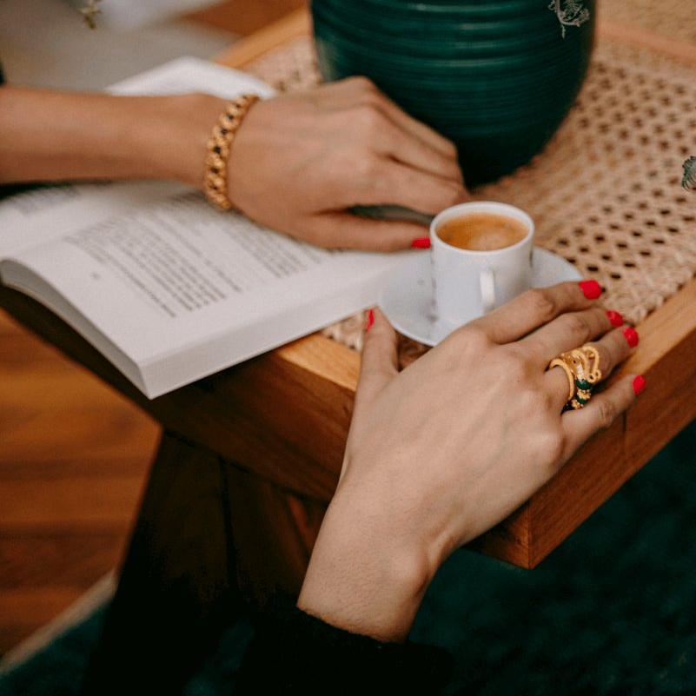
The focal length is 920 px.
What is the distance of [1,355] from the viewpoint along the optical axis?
1.58 metres

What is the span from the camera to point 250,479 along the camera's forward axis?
0.74 metres

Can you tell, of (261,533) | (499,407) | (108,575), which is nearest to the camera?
(499,407)

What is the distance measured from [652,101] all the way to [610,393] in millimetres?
398

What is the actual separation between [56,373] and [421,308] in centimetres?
108

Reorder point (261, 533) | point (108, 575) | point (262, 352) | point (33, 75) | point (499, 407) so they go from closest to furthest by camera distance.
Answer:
1. point (499, 407)
2. point (262, 352)
3. point (261, 533)
4. point (108, 575)
5. point (33, 75)

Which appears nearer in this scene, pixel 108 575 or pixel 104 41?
pixel 108 575

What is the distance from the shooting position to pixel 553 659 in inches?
27.9

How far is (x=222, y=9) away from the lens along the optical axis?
104 inches

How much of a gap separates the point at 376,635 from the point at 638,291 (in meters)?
0.29

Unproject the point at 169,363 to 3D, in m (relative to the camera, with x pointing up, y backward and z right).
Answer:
(-0.01, -0.60, -0.12)

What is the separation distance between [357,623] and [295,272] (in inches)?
10.6

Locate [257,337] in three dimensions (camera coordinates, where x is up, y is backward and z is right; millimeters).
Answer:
(7, -625, -62)

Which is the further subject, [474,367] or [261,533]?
[261,533]

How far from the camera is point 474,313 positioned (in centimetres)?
60

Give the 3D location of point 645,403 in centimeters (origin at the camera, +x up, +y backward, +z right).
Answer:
(-4, -58, 19)

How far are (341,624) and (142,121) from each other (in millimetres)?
441

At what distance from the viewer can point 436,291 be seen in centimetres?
61

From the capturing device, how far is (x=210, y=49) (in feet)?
8.04

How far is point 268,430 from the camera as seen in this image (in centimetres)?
66

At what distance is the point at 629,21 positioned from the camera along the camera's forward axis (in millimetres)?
958

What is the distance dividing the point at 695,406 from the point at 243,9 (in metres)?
2.31

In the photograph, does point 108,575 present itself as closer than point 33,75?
Yes
